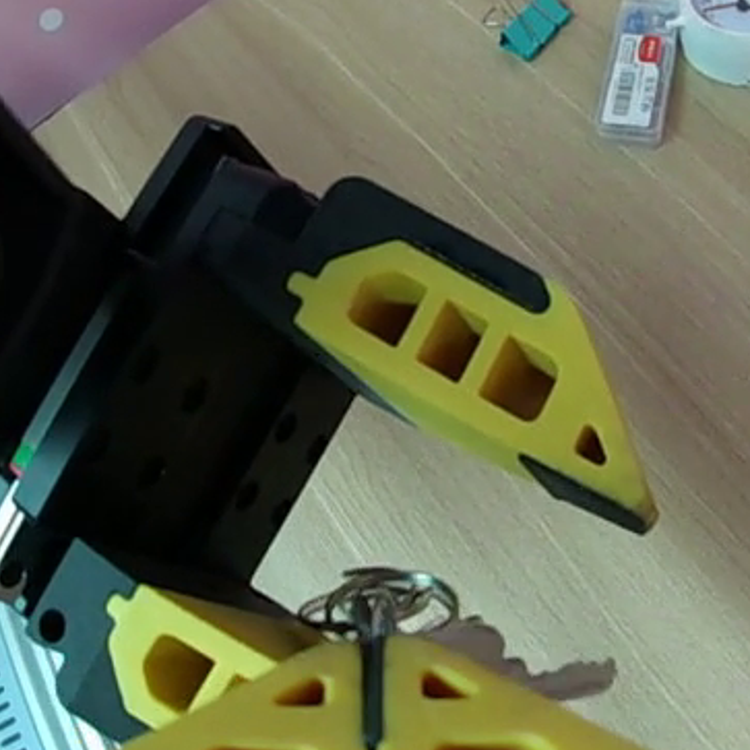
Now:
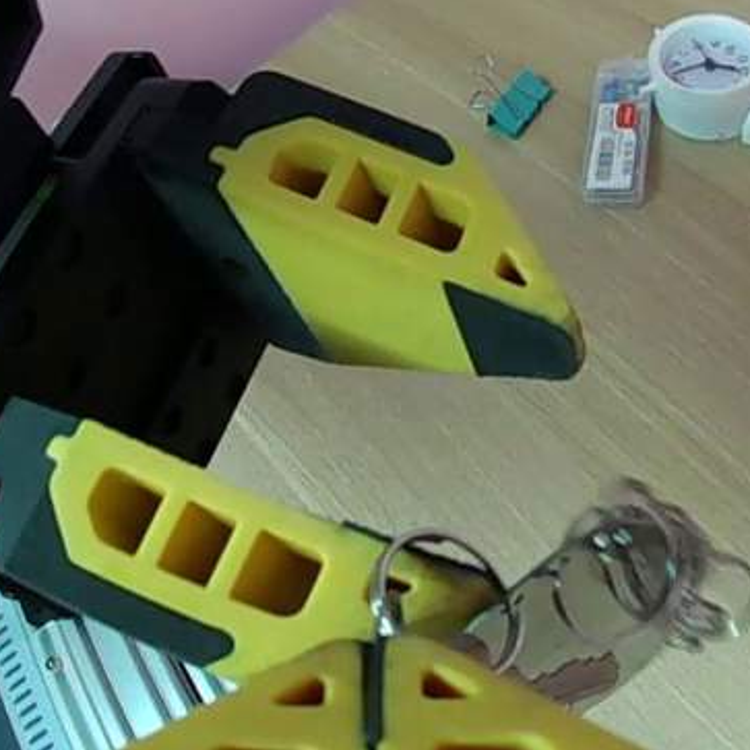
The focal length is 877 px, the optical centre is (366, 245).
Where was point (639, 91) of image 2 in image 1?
[665, 25]
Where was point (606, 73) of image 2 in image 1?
[631, 2]
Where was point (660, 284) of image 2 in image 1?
[672, 232]
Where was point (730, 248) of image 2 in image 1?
out of view
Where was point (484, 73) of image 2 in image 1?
out of view
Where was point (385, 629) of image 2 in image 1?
moved
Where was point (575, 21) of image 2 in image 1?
out of view
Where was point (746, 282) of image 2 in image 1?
out of view
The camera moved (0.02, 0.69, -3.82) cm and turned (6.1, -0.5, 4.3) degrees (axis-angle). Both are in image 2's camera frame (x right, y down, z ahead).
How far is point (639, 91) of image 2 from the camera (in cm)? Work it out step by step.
Same point in image 1: (665, 25)
Lens distortion: too large to triangulate
Estimated depth ≈ 58.8 cm
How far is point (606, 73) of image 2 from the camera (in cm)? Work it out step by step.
Same point in image 1: (631, 2)
Lens distortion: too large to triangulate
Estimated depth ≈ 61.3 cm
